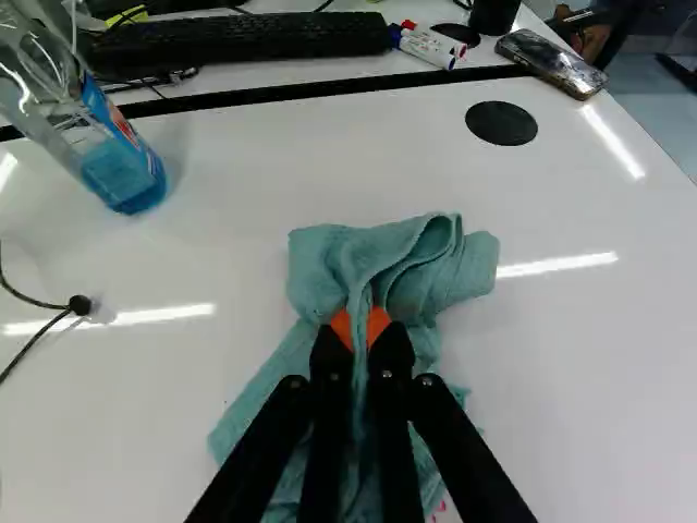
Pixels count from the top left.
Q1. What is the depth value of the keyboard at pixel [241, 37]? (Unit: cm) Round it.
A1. 37 cm

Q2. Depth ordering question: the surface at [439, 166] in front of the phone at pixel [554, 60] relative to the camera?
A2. yes

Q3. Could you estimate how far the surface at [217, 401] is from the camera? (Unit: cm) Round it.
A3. 19 cm

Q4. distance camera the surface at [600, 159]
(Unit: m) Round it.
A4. 0.30 m

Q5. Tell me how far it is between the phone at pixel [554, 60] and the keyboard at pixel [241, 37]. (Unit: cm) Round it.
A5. 46 cm

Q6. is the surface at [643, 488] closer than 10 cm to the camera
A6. no

